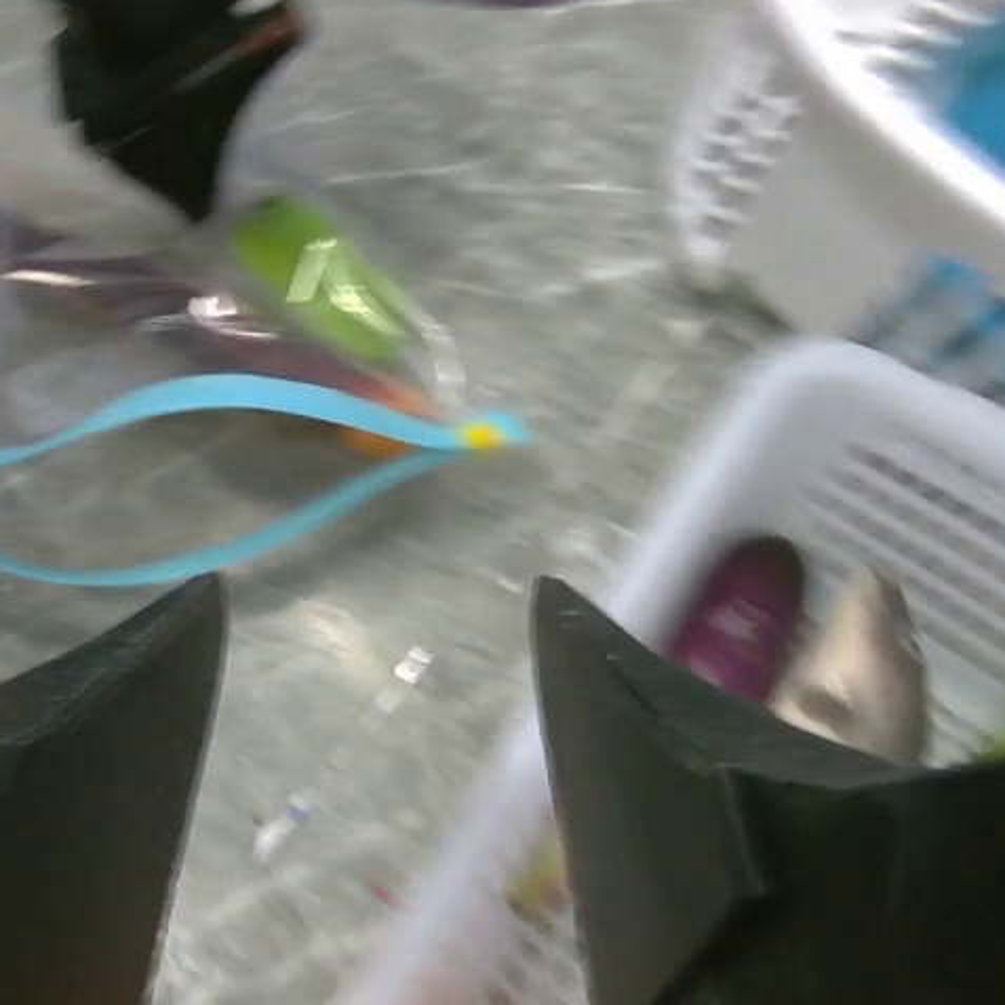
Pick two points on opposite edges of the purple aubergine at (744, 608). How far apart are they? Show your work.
Real span ≈ 4.0 cm
Edge pixels: (699, 584), (797, 638)
Span in pixels = √((797 − 699)² + (638 − 584)²) = 112 px
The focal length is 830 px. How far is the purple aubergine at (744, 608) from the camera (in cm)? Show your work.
Distance from the camera = focal length × real span ÷ span in pixels = 830 × 4.0 ÷ 112 = 29.6 cm
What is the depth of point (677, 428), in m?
0.384
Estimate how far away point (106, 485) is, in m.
0.359
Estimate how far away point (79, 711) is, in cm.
8.6
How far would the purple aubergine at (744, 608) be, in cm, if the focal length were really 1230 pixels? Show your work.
Distance from the camera = focal length × real span ÷ span in pixels = 1230 × 4.0 ÷ 112 = 43.9 cm
